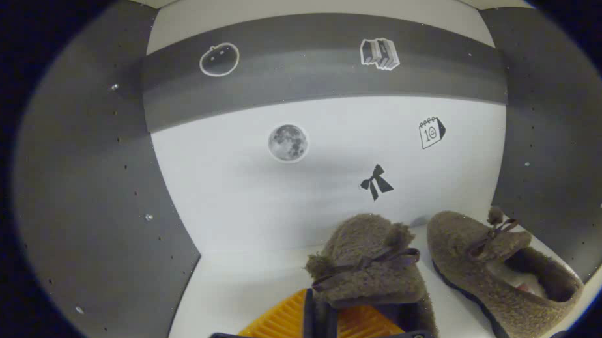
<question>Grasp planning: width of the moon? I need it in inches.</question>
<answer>1.7</answer>
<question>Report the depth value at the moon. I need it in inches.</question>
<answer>8.6</answer>
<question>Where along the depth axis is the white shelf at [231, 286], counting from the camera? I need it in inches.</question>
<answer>8.4</answer>
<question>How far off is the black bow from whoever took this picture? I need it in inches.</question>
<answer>9.8</answer>
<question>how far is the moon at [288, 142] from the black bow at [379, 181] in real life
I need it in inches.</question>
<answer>4.8</answer>
